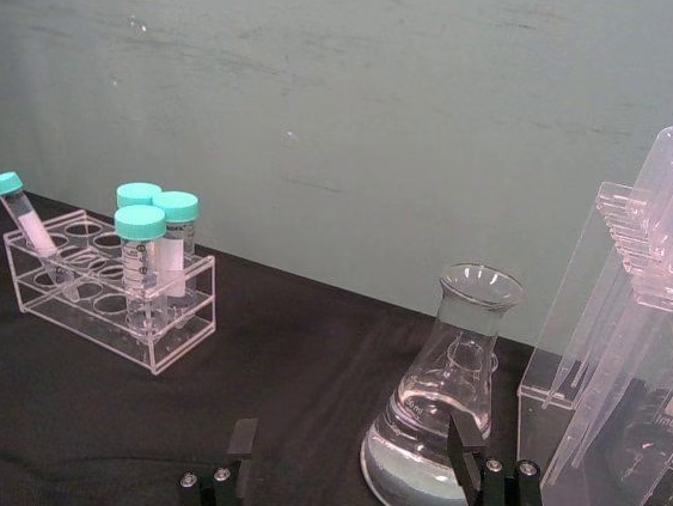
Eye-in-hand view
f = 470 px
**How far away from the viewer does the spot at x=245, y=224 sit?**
98.3 cm

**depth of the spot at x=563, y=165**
71.3 cm

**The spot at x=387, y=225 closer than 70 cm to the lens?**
No

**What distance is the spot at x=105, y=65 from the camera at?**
94.7 cm

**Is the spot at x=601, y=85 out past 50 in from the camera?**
No

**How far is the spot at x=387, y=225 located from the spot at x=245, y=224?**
30.6 cm

